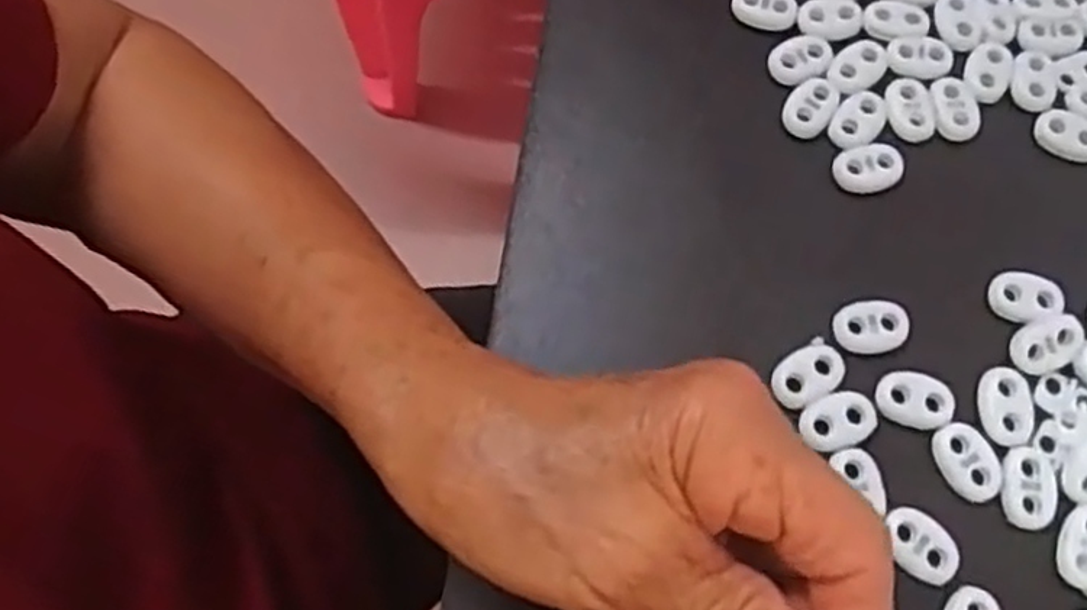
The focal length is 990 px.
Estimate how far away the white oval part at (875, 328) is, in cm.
29.7
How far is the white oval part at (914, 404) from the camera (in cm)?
28.8
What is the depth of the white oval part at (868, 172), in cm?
31.9
